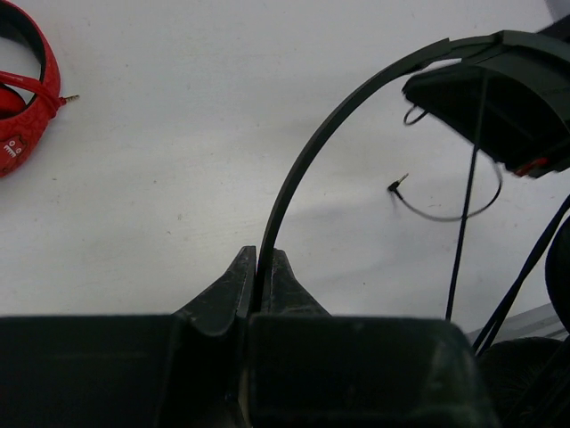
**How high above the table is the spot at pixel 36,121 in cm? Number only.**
4.6

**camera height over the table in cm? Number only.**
36.8

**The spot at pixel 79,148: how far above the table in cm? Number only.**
0.0

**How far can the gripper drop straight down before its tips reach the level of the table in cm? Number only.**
22.1

